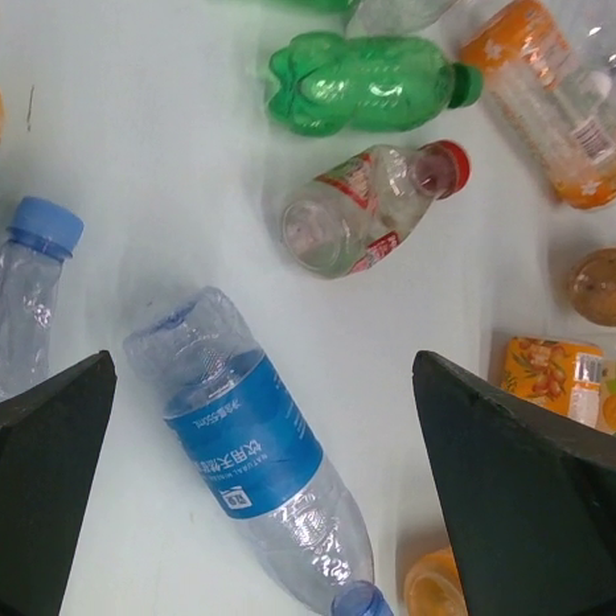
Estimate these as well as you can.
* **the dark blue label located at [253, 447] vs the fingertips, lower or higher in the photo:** Lower
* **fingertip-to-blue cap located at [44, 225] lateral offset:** Left by 4.1 in
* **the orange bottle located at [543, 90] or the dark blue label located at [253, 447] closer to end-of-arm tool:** The dark blue label
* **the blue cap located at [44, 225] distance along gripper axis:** 4.1 in
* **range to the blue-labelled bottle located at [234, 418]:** 9.7 in
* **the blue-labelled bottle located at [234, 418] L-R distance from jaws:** Left by 0.5 in
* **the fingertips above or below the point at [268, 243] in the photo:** Below
